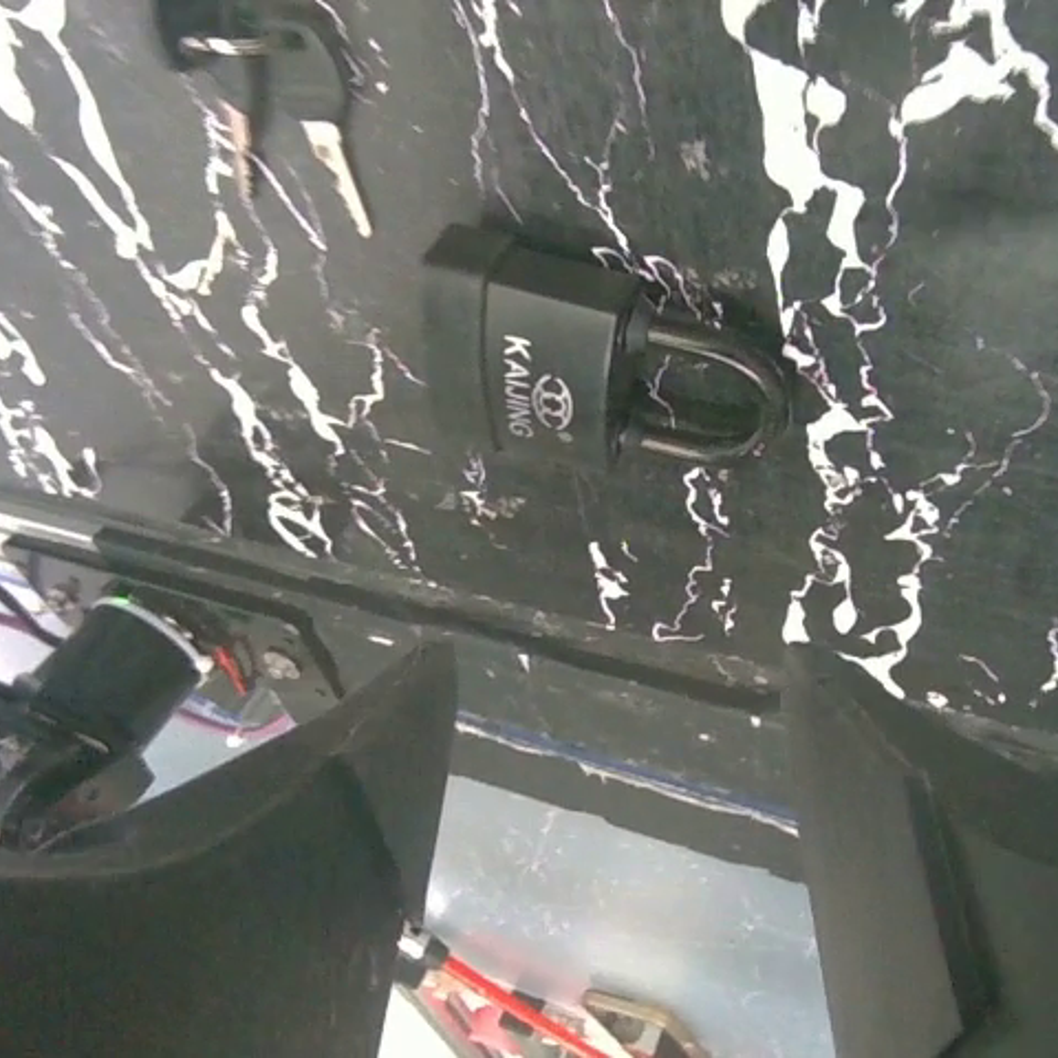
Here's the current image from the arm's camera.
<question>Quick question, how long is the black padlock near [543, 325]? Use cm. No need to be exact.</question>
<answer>9</answer>
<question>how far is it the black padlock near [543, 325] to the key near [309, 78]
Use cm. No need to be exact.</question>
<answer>8</answer>
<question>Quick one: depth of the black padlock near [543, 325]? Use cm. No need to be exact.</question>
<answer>22</answer>
